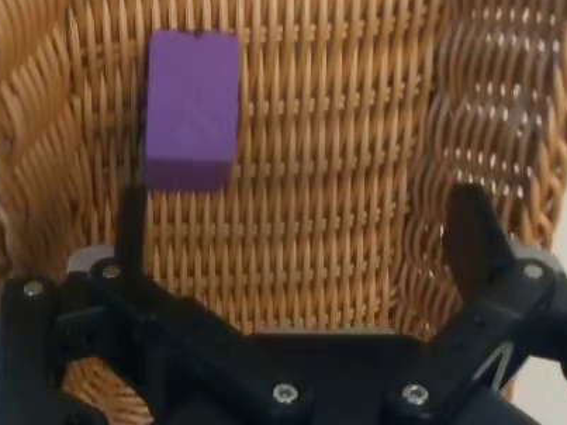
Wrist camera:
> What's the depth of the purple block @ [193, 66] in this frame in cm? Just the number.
28.5
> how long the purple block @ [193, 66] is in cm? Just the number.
5.6
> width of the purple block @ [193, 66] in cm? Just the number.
3.1
